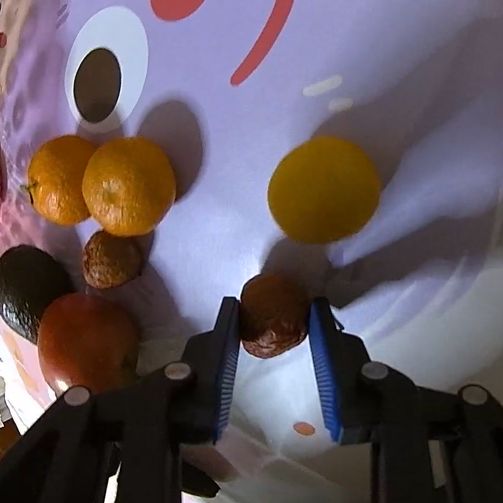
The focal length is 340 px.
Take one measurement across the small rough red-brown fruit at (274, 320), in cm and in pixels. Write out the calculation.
Physical size ≈ 3.1 cm
Edges: (274, 274), (274, 357)
Size in the image = 357 − 274 = 83 px
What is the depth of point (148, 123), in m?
0.139
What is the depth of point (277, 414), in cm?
16.1
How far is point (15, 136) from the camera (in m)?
0.188
